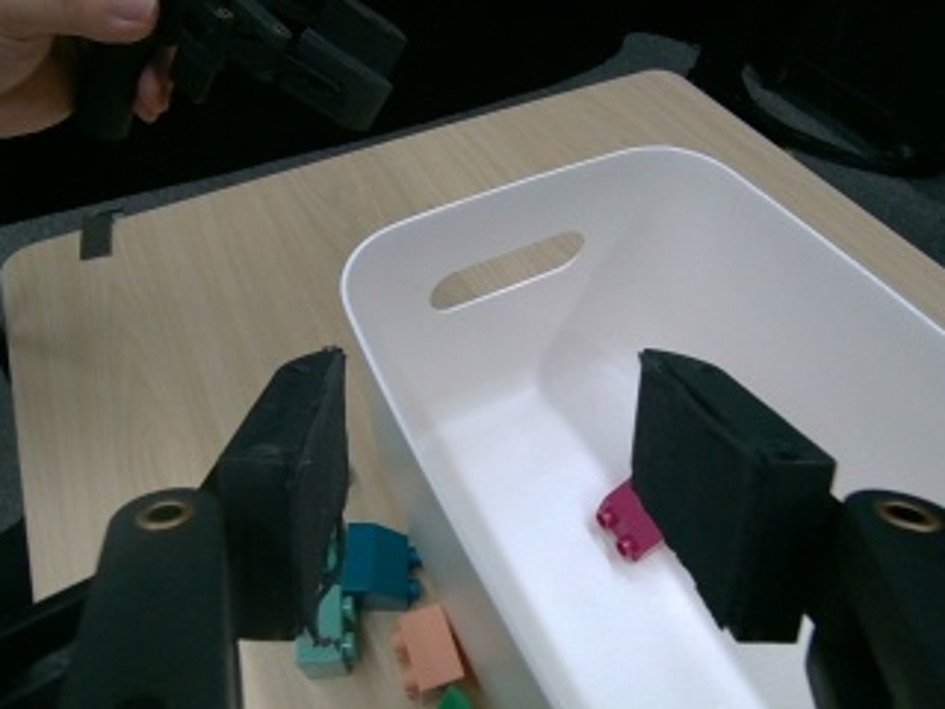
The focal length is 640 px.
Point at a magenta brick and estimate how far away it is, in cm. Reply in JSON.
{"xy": [630, 524], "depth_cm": 31.0}
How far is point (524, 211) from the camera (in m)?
0.278
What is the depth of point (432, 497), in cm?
18.9
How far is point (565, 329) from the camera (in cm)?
36.3
